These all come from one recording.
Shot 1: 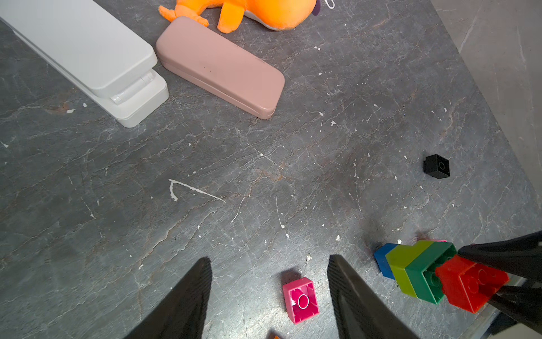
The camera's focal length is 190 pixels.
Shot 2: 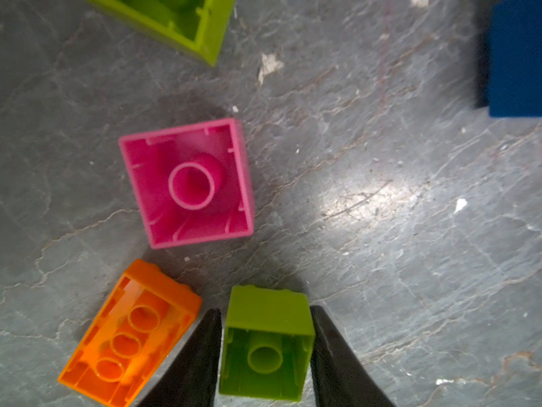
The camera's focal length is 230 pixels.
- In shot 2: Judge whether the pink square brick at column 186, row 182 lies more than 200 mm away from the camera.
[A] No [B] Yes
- A
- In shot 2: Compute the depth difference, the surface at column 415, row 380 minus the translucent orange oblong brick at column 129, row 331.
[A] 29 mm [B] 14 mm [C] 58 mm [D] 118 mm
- A
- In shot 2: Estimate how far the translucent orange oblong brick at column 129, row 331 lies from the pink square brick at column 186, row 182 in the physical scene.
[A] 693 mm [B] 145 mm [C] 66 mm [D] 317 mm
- C
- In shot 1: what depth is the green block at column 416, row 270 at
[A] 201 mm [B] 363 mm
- A
